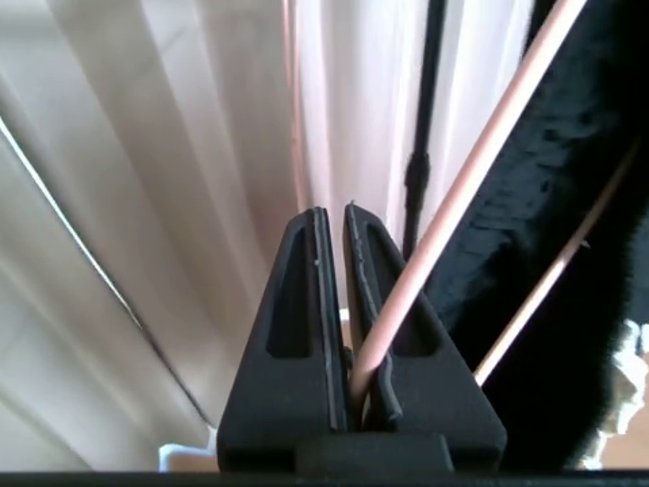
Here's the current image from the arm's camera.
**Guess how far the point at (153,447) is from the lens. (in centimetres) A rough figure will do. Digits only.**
112

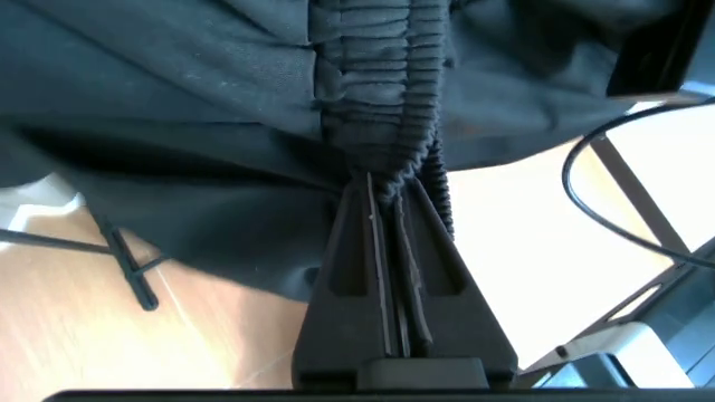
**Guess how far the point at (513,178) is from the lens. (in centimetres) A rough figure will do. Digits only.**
146

